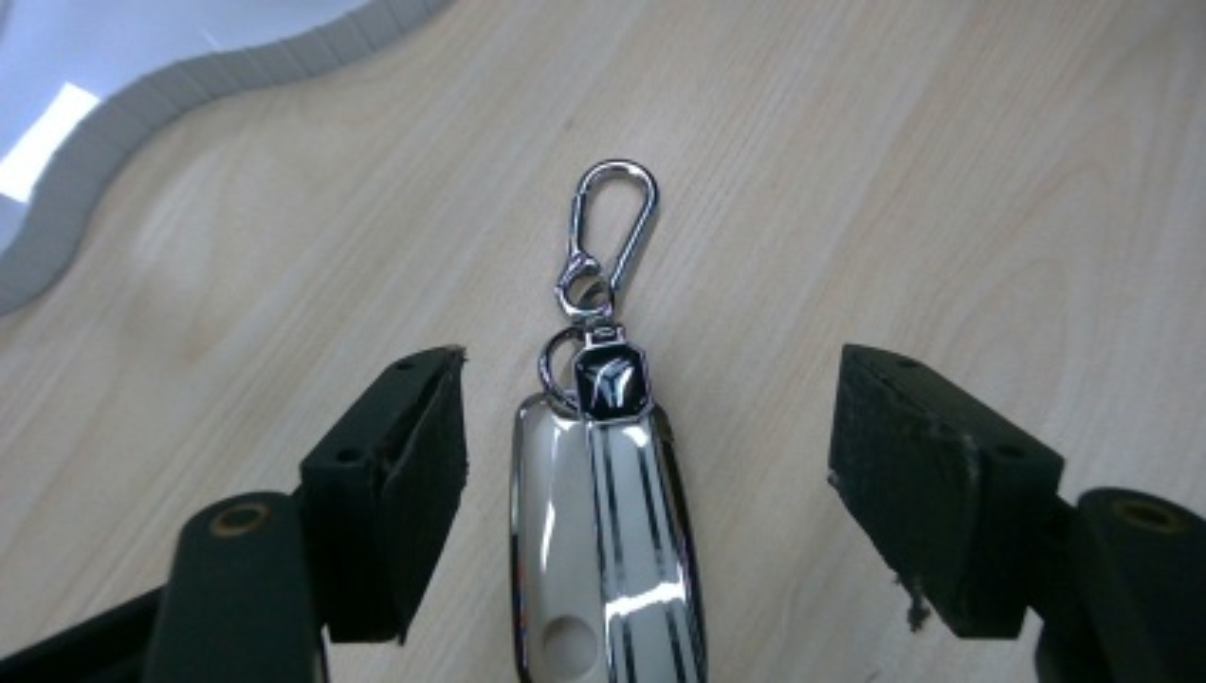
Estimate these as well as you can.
**Question:** distance from camera to the shiny metal carabiner at (587, 288) (metres)?
**Answer:** 0.153 m

**Question:** How much is the width of the shiny metal carabiner at (587, 288) (metres)?
**Answer:** 0.018 m

